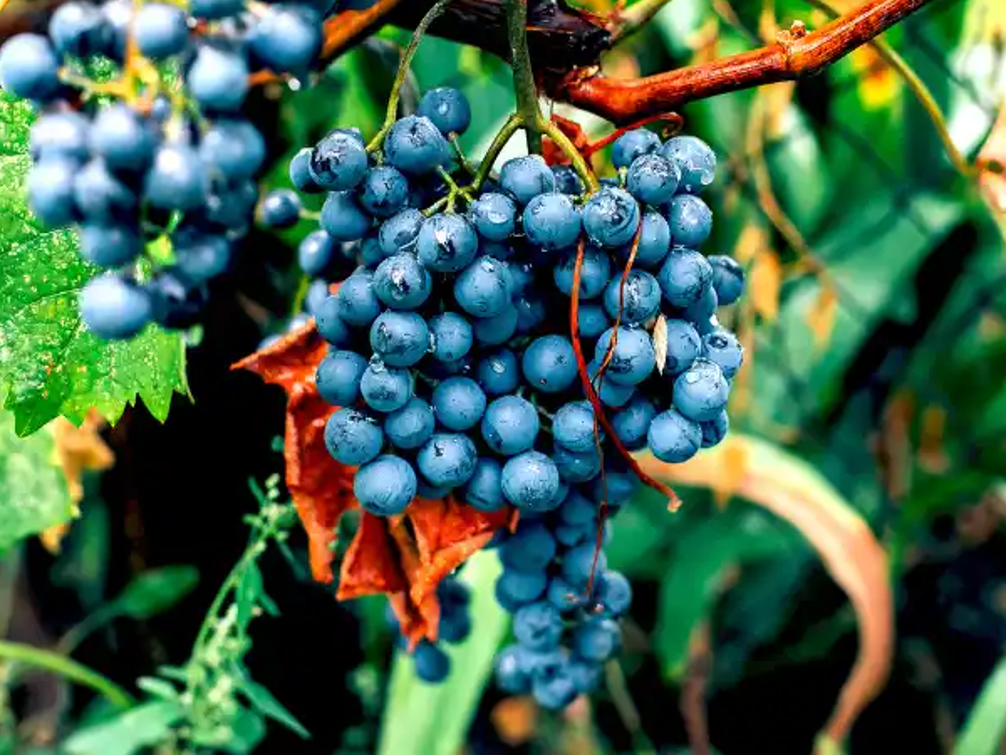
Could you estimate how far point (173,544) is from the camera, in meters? Around 0.681 meters.
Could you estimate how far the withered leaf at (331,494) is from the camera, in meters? Around 0.487 meters.
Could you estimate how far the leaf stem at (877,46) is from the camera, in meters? Around 0.524 meters.
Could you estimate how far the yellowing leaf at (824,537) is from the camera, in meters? Around 0.788 meters.
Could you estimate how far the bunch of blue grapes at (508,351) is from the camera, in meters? Around 0.451 meters.
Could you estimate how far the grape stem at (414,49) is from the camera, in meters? Around 0.445 meters.
